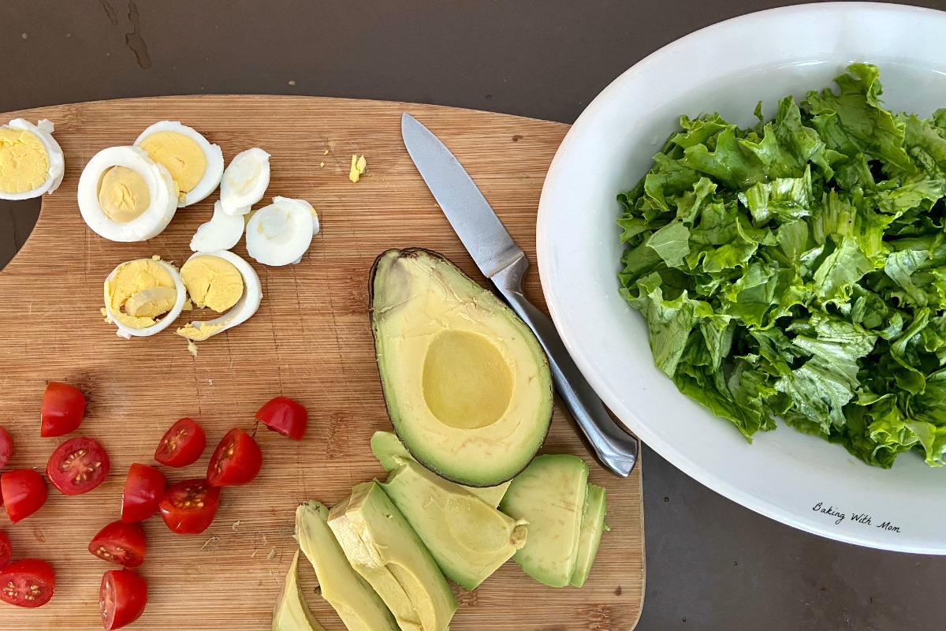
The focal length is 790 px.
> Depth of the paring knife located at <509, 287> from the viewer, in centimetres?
The camera is 34.9 cm from the paring knife located at <509, 287>.
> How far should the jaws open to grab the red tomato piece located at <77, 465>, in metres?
I'd say 0.025 m.
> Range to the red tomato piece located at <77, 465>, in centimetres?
35.2 cm from the camera.
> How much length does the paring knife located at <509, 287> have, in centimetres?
18.7 cm, roughly.
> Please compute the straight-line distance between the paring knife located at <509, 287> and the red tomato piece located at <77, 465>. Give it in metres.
About 0.207 m.
